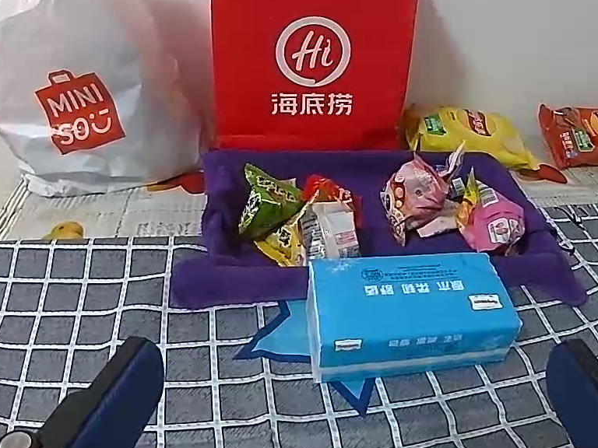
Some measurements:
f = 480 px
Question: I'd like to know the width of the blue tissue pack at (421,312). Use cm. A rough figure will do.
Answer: about 9 centimetres

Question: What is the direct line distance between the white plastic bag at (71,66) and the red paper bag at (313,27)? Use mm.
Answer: about 268 millimetres

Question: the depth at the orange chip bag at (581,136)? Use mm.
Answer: about 687 millimetres

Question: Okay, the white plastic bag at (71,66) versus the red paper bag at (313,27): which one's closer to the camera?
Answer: the white plastic bag

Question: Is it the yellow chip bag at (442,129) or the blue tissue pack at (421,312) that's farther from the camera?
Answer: the yellow chip bag

